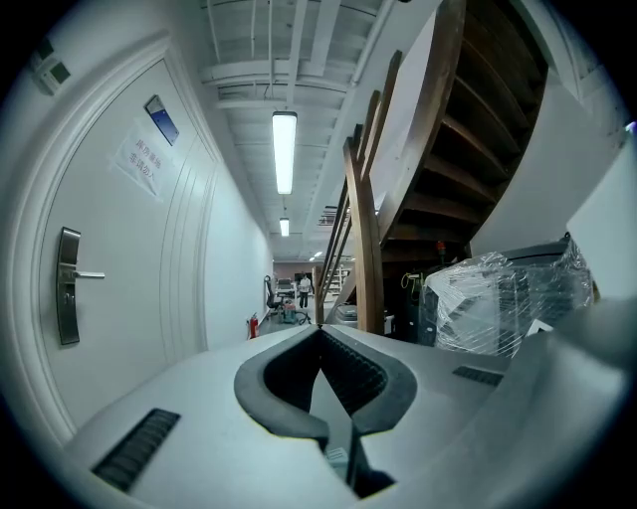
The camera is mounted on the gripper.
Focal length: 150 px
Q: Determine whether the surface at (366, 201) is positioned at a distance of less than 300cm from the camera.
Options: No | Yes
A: Yes
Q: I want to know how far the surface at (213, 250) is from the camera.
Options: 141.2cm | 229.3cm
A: 141.2cm
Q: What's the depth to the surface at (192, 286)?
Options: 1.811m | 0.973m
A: 0.973m
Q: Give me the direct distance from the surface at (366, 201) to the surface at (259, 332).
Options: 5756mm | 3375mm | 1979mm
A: 3375mm
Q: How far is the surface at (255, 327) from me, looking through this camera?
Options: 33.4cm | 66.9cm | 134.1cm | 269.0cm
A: 269.0cm
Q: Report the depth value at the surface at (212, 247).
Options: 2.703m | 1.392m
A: 1.392m
